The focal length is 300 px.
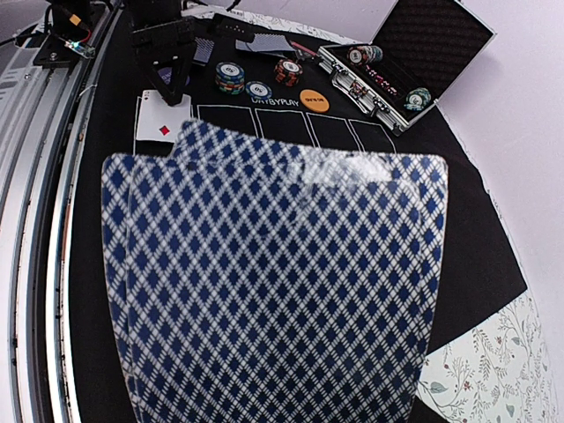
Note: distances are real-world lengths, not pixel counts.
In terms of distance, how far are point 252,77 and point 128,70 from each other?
18.1 centimetres

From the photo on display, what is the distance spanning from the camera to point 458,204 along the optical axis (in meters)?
0.46

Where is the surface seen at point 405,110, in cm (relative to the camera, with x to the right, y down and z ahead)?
(23.1, -18.7, 51.4)

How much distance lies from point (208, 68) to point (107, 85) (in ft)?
0.50

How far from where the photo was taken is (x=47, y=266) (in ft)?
0.71

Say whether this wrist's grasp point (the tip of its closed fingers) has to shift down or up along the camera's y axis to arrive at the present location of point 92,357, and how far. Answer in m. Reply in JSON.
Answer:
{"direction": "down", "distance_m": 0.056}

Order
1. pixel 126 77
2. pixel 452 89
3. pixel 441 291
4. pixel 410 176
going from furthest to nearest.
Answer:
pixel 452 89
pixel 441 291
pixel 126 77
pixel 410 176

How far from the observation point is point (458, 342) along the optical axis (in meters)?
0.32

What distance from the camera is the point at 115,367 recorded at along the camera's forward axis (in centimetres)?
17.4

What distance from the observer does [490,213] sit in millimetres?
493

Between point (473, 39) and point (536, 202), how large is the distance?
1.117 feet

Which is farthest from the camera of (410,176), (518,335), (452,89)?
(452,89)

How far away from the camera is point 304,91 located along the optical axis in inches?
17.26

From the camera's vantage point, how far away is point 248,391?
0.05 m

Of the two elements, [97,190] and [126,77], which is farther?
[126,77]

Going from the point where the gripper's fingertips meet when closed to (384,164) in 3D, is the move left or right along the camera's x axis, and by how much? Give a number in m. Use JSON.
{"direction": "right", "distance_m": 0.020}

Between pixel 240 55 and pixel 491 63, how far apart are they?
542mm

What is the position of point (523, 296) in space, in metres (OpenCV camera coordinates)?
(0.448, 0.163, 0.421)

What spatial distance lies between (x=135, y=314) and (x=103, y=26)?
1.719 ft

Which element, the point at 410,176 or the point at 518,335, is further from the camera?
the point at 518,335

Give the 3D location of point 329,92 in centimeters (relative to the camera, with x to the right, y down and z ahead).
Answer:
(7.5, -19.4, 46.6)

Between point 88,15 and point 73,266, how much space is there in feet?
1.25

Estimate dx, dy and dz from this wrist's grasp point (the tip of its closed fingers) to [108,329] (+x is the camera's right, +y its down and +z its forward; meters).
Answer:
(-0.133, 0.038, 0.094)

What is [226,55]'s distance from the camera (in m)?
0.42

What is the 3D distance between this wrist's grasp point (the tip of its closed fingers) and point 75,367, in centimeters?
17.8

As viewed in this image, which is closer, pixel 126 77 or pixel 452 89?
pixel 126 77

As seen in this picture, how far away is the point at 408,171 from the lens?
0.198 feet
